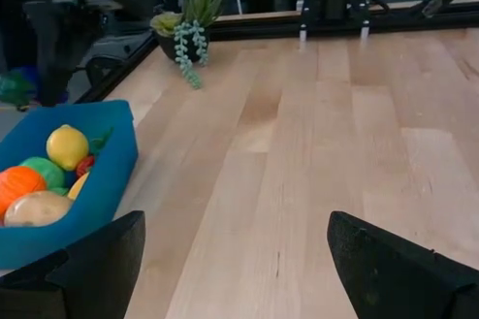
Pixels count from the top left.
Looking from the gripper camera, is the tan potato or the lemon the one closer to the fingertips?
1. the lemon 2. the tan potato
2
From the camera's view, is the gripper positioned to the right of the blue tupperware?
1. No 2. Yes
2
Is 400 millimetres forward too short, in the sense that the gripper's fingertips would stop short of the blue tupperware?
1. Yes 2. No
2
